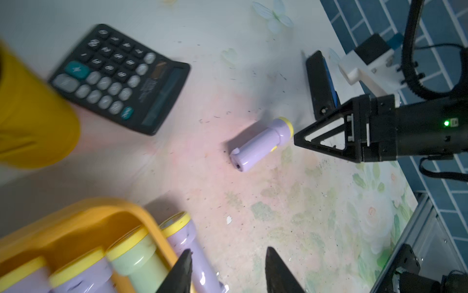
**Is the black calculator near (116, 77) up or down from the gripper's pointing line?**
Up

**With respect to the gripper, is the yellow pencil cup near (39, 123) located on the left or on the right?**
Left

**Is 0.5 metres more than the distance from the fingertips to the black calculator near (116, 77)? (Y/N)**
Y

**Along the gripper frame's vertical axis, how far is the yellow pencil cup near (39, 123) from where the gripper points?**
4.8 centimetres up

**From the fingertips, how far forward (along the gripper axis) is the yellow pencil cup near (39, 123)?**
7.9 centimetres

